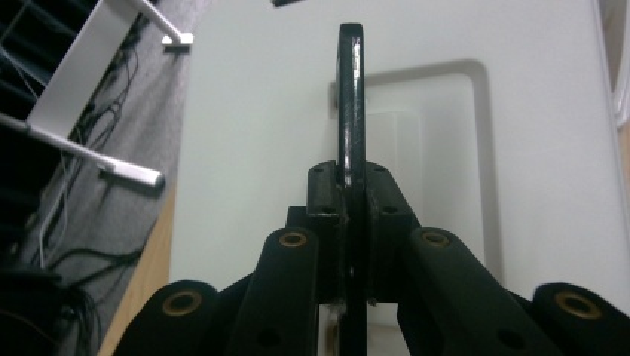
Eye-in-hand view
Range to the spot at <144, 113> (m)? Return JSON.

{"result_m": 1.67}

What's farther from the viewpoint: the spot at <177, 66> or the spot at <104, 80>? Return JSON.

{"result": "spot at <104, 80>"}

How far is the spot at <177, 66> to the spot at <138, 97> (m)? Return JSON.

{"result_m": 0.28}

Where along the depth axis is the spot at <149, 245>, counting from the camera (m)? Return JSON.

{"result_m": 0.42}

